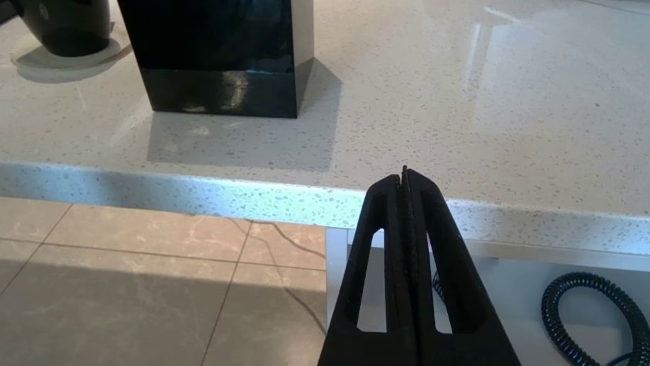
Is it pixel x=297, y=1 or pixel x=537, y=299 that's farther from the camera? Pixel x=537, y=299
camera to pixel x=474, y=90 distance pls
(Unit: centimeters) Approximately 40.2cm
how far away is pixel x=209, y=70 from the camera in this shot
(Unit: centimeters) Approximately 36.2cm
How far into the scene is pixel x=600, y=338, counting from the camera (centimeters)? Approximately 52.9cm
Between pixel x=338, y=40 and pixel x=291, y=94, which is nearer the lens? Pixel x=291, y=94
